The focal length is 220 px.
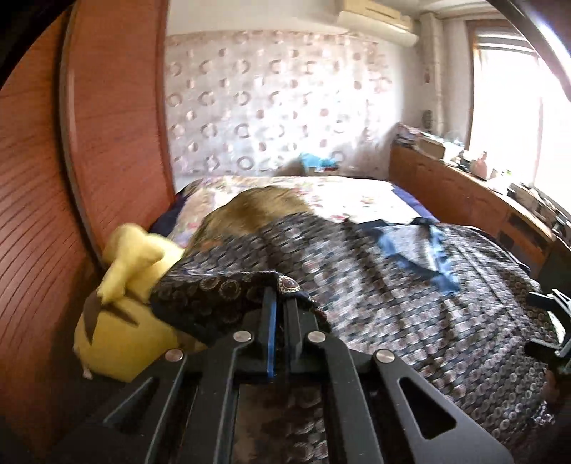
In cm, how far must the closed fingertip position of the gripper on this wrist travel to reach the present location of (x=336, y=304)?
9.5

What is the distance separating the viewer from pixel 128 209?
0.667 m

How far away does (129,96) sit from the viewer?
551mm

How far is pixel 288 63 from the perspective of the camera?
1465mm

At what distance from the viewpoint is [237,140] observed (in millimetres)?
1801

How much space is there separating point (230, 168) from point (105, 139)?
59.12 inches

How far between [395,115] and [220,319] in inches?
96.99

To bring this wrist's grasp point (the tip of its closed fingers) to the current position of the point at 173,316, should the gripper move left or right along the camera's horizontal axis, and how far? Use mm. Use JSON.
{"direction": "left", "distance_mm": 92}

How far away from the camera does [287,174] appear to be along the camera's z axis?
6.672 feet

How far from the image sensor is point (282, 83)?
1566mm

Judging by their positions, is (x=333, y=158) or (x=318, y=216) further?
(x=333, y=158)

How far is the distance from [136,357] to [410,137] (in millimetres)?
2429

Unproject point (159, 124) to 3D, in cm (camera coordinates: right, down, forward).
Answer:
(-58.5, -56.8, 85.2)

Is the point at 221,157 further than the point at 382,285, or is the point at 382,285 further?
the point at 221,157

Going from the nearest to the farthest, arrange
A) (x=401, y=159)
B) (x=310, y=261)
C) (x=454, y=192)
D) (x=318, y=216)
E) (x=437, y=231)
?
(x=310, y=261)
(x=318, y=216)
(x=437, y=231)
(x=454, y=192)
(x=401, y=159)

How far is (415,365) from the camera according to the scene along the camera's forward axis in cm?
17.0

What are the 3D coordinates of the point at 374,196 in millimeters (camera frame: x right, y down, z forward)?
(579, -271, 1234)

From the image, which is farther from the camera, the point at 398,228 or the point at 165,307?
the point at 398,228

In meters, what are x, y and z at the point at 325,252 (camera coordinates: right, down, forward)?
(0.055, 0.014, 0.263)

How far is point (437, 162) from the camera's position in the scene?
1.403 metres

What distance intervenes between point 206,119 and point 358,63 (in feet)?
4.995

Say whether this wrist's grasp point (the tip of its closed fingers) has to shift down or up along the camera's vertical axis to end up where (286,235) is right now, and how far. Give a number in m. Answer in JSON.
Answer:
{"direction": "up", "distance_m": 0.042}

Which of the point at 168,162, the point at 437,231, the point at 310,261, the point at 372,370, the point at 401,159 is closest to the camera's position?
the point at 372,370

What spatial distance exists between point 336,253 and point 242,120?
1829mm

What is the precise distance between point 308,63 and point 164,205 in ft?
5.538

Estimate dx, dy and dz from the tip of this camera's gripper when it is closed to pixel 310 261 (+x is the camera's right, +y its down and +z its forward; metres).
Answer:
(0.034, -0.012, 0.109)

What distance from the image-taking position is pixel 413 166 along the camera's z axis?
1.720 meters
